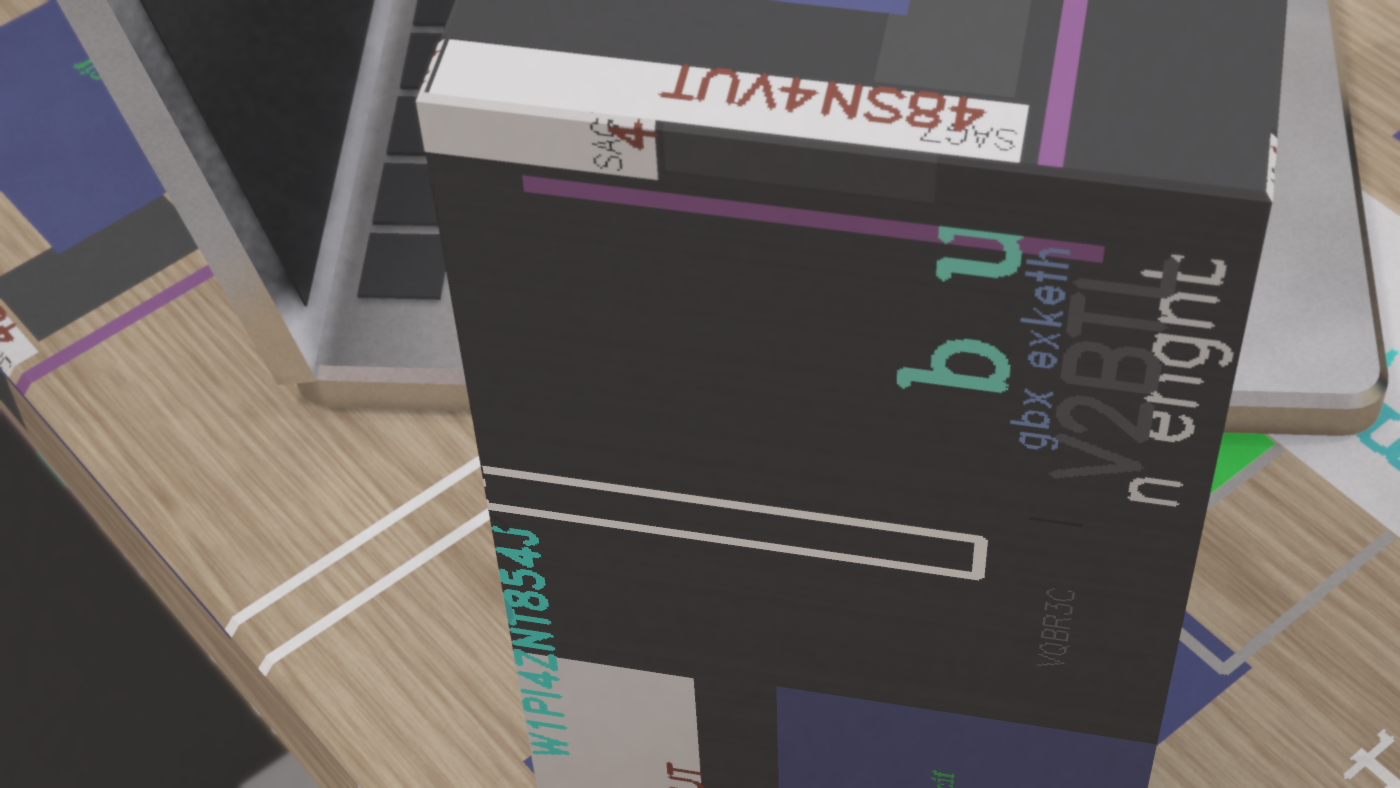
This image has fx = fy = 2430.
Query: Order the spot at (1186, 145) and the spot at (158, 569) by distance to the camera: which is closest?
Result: The spot at (1186, 145).
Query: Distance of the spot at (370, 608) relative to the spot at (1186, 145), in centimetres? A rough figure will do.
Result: 21 cm.
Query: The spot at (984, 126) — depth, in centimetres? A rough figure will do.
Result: 27 cm.
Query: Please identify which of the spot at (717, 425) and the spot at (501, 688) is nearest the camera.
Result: The spot at (717, 425).
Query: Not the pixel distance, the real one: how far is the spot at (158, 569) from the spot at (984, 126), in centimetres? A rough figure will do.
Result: 23 cm.
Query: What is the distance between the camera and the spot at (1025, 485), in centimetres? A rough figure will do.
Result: 31 cm.
